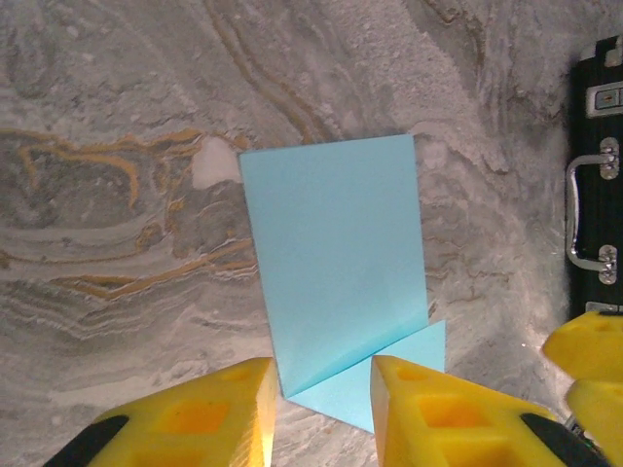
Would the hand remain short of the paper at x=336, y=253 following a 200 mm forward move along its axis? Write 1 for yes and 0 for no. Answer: 0
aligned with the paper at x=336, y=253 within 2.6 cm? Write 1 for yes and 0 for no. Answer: 1
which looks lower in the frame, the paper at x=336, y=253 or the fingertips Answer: the fingertips
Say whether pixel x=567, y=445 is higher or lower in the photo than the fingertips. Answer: lower
